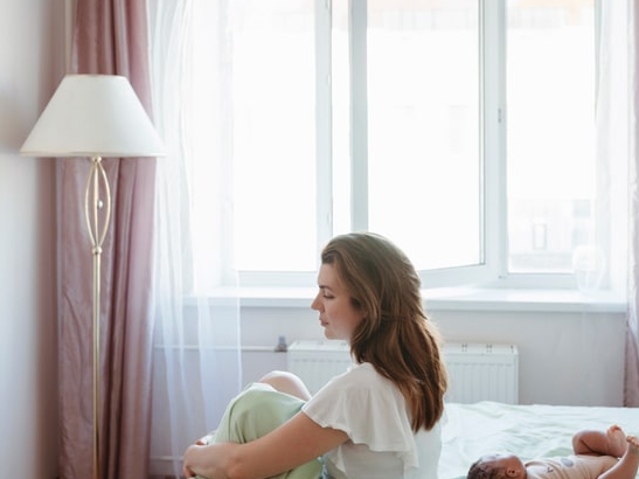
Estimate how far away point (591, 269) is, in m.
3.68
